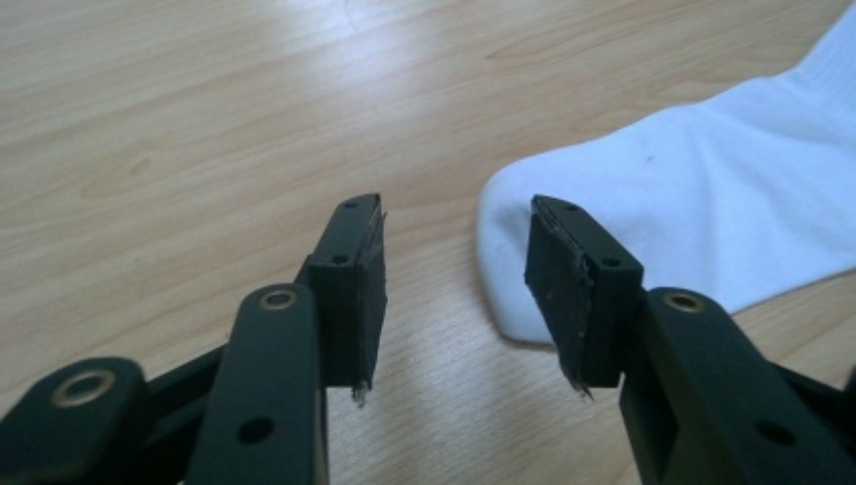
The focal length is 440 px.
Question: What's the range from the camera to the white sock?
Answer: 15.9 cm.

